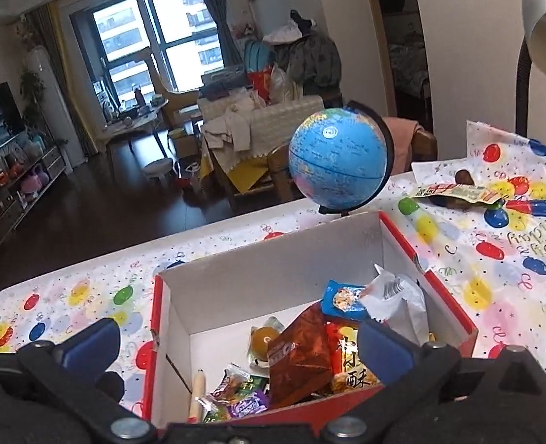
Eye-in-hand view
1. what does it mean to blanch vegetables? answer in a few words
boil briefly, then chill quickly
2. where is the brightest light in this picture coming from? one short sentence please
the brightest light comes from the window in the background.
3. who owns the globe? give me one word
unknown
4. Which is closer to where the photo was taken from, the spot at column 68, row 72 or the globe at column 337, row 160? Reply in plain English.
The globe at column 337, row 160, by the look of it.
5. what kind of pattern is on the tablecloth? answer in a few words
colorful balloons on white
